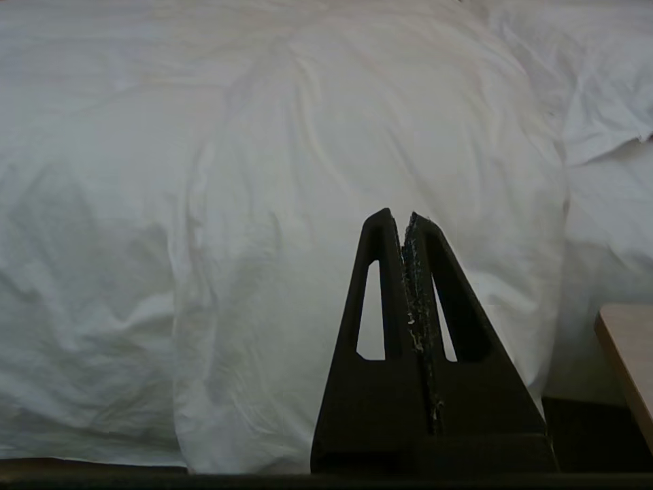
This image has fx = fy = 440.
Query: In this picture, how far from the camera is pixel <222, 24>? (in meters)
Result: 1.091 meters
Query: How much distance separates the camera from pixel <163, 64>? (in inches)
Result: 29.8 inches
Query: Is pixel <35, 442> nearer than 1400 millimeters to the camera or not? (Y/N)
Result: Y
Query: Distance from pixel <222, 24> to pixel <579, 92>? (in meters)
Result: 0.890 meters
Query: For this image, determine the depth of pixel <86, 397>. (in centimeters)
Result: 53.2 centimeters
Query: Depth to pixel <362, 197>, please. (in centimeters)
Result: 39.1 centimeters
